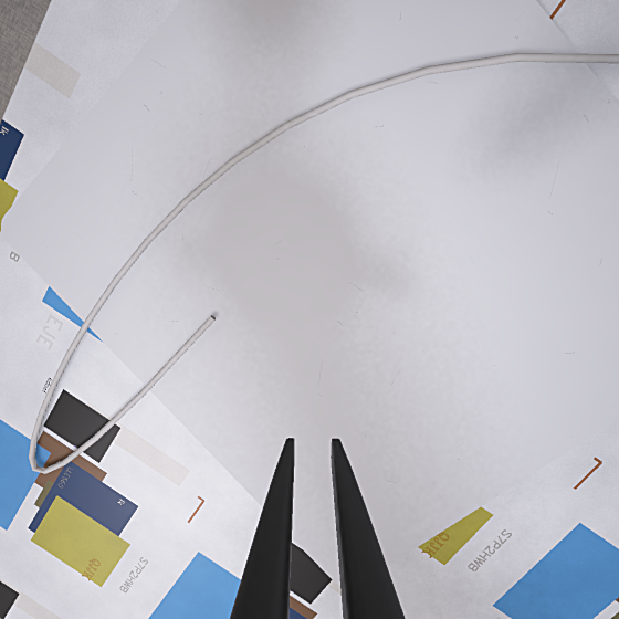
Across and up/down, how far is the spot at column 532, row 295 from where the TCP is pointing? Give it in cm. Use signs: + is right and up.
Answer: (+11.8, +1.6)
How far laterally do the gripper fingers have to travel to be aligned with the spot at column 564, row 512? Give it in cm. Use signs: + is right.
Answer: +15.0
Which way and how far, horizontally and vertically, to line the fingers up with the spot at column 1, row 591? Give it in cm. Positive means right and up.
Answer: (-23.2, -22.5)
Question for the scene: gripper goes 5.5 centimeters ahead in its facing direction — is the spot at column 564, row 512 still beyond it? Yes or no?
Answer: Yes.
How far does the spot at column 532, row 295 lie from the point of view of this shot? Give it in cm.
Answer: 23.4
